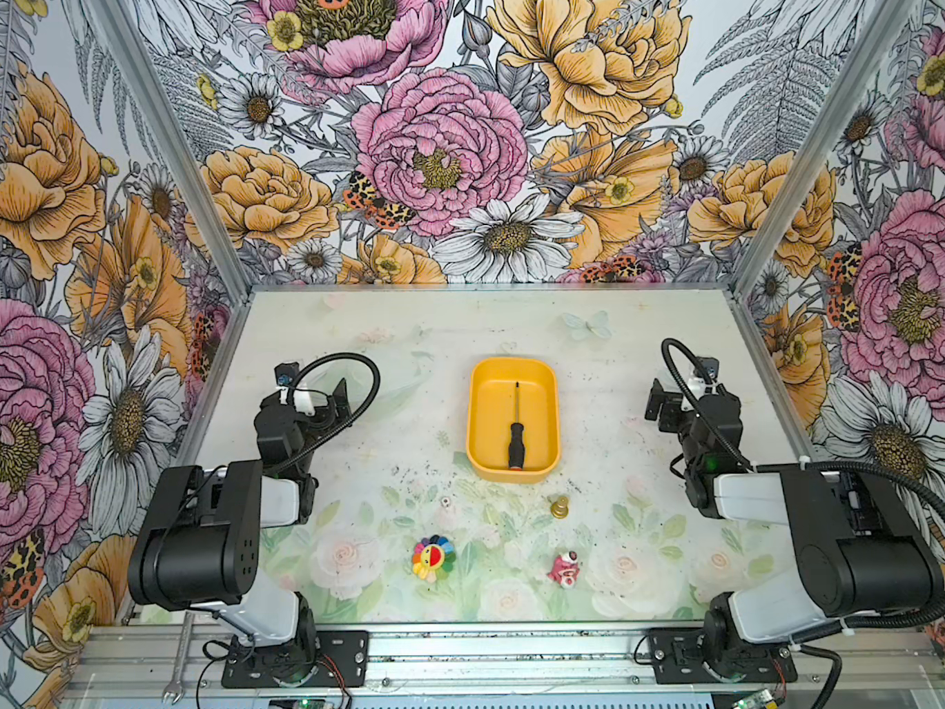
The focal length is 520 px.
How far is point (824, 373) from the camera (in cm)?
100.1
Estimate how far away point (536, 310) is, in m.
1.222
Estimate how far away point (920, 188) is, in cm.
78.4
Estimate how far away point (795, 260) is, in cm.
107.9
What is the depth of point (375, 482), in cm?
93.0
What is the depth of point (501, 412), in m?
1.011
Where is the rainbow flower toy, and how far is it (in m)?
(433, 557), 0.835 m
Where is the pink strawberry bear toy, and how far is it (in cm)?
(565, 569), 79.4 cm
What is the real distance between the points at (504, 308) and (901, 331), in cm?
72.3
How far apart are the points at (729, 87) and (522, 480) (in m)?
0.786
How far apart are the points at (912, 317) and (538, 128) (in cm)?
67.9
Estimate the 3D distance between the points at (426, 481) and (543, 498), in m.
0.207
